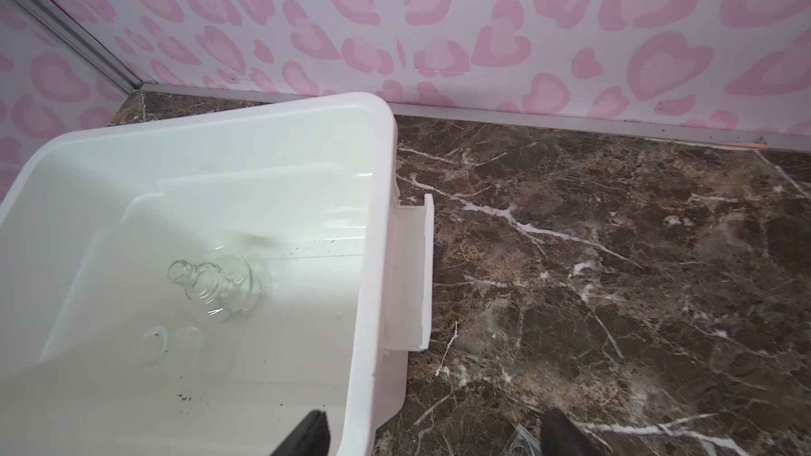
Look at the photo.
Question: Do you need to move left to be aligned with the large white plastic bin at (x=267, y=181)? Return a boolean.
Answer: true

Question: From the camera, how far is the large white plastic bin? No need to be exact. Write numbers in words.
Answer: eleven inches

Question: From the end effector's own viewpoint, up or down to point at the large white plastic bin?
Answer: up

